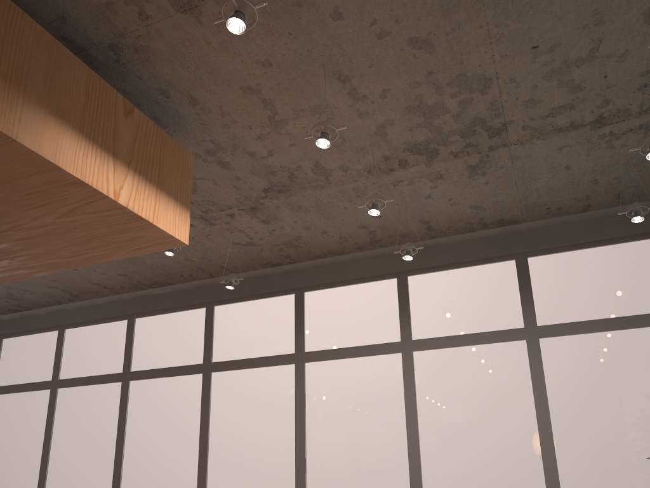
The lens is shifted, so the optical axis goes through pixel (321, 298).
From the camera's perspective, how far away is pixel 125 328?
20.2ft

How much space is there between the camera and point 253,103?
3196mm

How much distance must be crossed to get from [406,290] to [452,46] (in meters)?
2.49

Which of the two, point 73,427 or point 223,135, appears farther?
point 73,427

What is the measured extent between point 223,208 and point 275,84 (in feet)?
4.98

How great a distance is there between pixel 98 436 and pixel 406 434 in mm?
3304

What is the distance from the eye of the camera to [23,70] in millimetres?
2254

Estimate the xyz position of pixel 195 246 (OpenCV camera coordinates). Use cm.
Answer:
(-114, -47, 509)

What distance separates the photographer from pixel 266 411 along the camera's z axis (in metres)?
5.20

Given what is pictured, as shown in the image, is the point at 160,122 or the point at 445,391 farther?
the point at 445,391

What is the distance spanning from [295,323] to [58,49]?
3.30 metres

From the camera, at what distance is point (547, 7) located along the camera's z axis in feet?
8.47

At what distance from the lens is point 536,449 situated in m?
4.22

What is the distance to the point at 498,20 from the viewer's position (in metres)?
2.65

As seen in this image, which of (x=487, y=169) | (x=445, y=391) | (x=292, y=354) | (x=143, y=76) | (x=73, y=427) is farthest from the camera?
(x=73, y=427)

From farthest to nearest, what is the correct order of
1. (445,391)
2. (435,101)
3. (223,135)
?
(445,391) → (223,135) → (435,101)

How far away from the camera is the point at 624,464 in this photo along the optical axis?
397 cm

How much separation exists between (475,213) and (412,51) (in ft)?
6.49

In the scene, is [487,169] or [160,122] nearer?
[160,122]

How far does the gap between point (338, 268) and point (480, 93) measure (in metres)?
2.41

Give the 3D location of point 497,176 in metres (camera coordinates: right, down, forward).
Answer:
(1.27, -0.87, 4.01)

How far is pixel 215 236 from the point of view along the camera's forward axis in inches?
193

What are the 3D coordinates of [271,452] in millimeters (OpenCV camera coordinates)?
(-443, 1392, 5059)
